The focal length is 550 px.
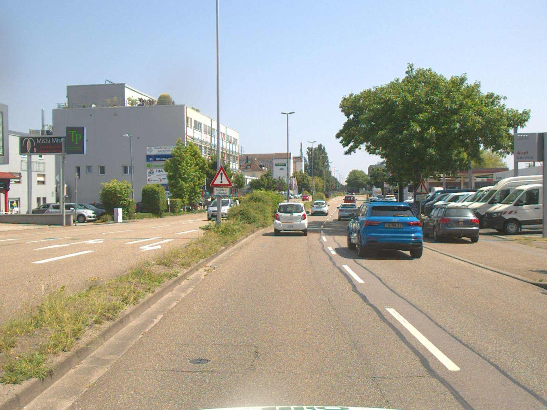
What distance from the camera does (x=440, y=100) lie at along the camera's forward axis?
26.4 metres

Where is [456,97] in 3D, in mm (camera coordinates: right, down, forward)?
(8891, -4958, 26732)

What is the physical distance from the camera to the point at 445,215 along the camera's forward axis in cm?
2236

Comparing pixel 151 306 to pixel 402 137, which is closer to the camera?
pixel 151 306

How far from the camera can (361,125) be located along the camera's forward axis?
1422 inches

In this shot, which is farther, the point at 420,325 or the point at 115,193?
the point at 115,193

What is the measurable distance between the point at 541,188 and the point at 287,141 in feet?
112

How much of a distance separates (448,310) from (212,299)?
360 centimetres

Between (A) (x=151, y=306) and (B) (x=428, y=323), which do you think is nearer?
(B) (x=428, y=323)

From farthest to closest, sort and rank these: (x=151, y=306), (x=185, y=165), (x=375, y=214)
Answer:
1. (x=185, y=165)
2. (x=375, y=214)
3. (x=151, y=306)

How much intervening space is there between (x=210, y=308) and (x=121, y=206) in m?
36.9

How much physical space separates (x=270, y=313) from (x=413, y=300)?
265 cm

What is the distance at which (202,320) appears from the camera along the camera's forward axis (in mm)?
7247

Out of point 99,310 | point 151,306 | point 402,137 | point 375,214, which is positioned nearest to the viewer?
point 99,310

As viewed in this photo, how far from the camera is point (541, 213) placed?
87.8ft

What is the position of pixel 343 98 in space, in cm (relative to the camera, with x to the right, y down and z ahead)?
(477, -693, 3753)

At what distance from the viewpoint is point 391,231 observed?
49.3 ft

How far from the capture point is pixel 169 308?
8.17 m

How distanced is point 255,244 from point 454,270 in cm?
910

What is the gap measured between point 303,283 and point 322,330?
3843 mm

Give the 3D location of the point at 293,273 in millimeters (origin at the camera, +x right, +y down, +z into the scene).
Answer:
(444, 1444, 12289)

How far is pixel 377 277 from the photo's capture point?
454 inches

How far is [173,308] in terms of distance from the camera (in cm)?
816
